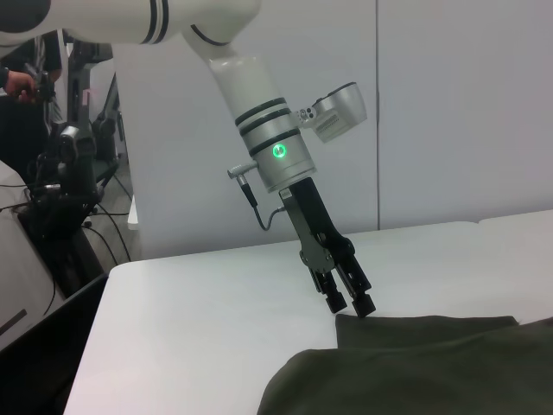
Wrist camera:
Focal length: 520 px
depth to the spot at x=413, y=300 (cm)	62.9
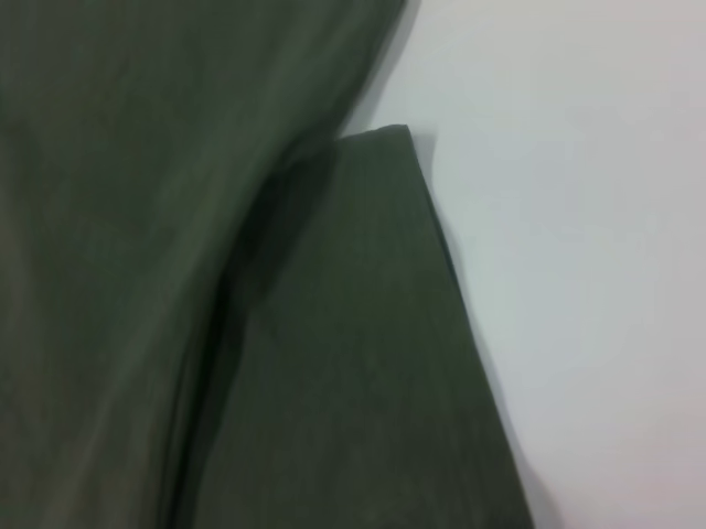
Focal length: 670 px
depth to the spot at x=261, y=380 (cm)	26.0
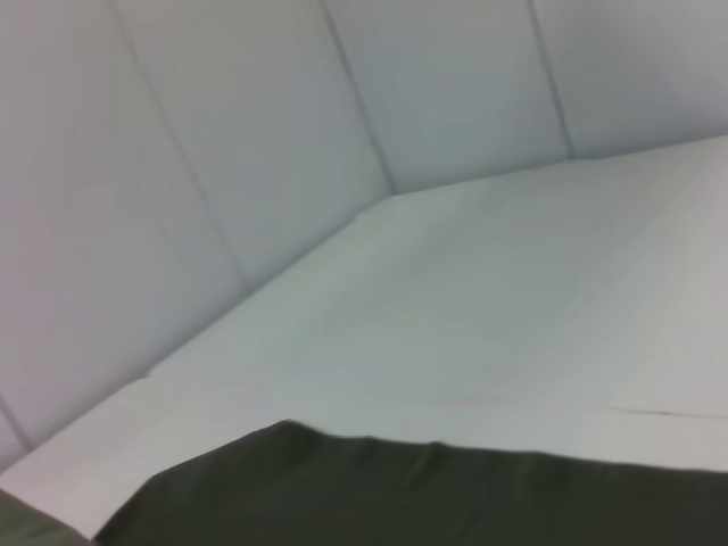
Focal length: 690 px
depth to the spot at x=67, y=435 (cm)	87.5
